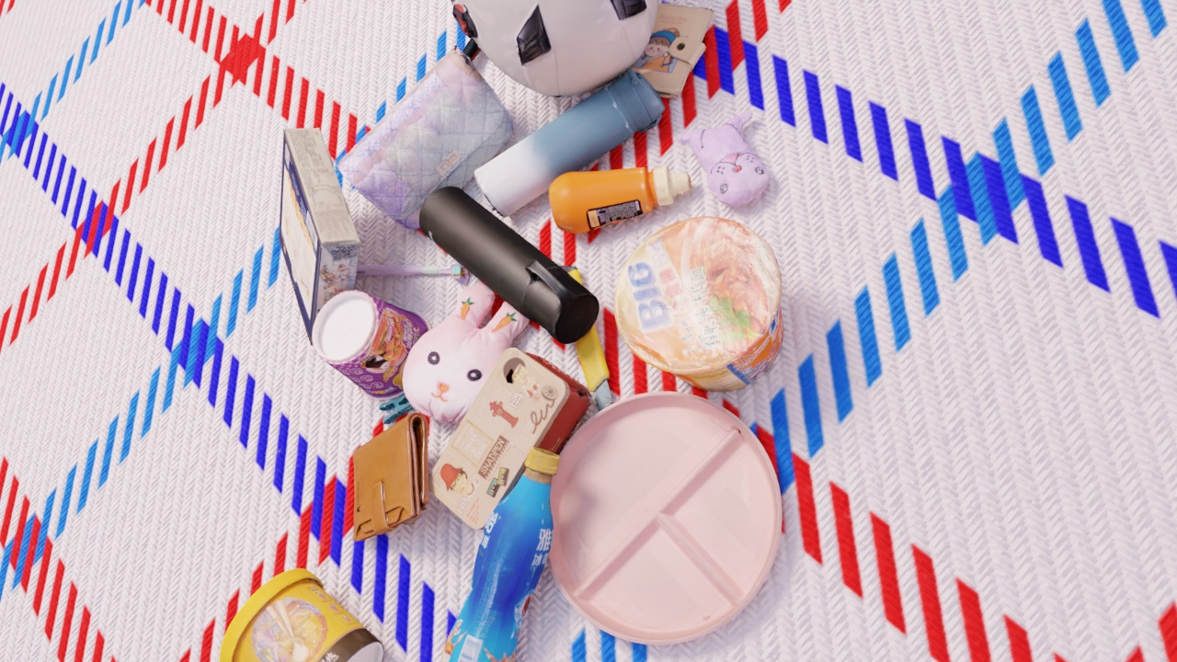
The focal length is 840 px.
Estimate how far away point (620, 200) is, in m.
0.867
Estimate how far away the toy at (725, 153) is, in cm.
87.3
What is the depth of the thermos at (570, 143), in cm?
94.0
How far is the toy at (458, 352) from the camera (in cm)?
90.5
